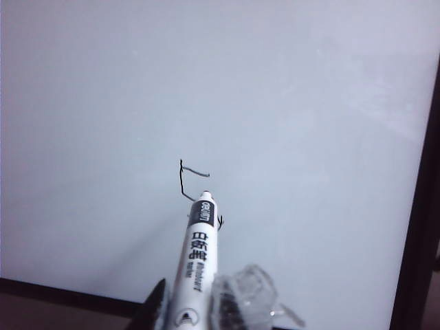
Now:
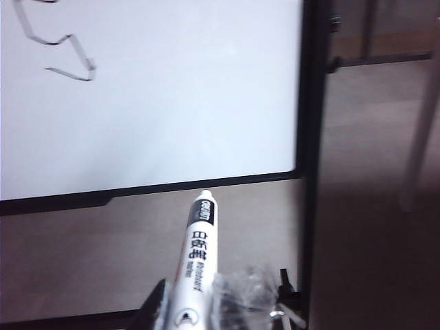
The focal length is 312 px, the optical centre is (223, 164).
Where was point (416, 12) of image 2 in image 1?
out of view
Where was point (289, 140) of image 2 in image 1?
[386, 317]
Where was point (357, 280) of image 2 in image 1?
out of view
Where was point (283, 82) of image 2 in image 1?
[389, 267]
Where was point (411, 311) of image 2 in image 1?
out of view
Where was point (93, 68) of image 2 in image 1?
[224, 223]
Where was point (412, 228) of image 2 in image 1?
out of view
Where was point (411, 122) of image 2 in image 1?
out of view
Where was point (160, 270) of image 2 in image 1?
out of view
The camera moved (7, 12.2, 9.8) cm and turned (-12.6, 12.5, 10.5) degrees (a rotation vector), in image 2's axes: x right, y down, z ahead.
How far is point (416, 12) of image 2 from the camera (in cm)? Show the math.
Same point in image 1: out of view, so can't triangulate
Estimated depth ≈ 250.0 cm
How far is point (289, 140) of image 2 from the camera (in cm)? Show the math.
Same point in image 1: (386, 317)
Lens distortion: small
Without the rotation = (386, 317) rotated by (12.6, -12.5, -10.5) degrees = (315, 209)
Parallax in y = 209 - 140 = 69 px
Pixels from centre = 209 - 164 = 45 px
Depth = (focal length · move down - pixels from centre · move ahead) / parallax = (312 · 12.2 - 45 · 9.8) / 69 = (3806.4 - 441) / 69 = 3365.4 / 69 = 48.8 cm
